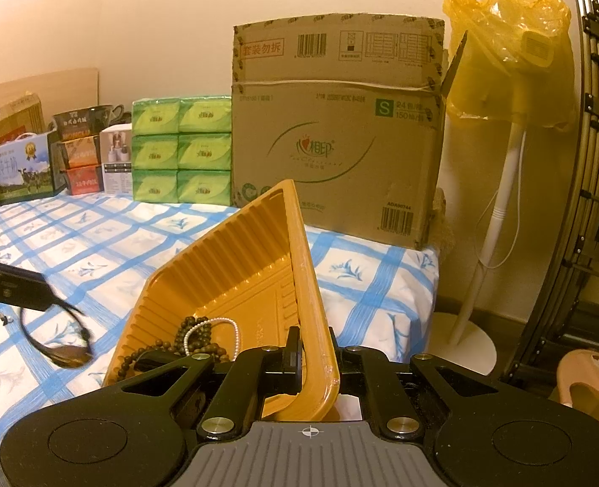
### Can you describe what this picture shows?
A black gripper is at a tilted orange-yellow bin holding beaded strands, over a table with a blue and white cloth, boxes and green packs.

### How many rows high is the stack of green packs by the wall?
Three rows

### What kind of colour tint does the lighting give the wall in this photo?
A warm, yellowish tint

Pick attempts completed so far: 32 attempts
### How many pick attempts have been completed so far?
32 attempts

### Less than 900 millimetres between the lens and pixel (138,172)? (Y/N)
Y

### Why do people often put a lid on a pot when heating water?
The lid keeps heat in, so the water boils faster.

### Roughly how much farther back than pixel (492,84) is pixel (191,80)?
about 662 millimetres

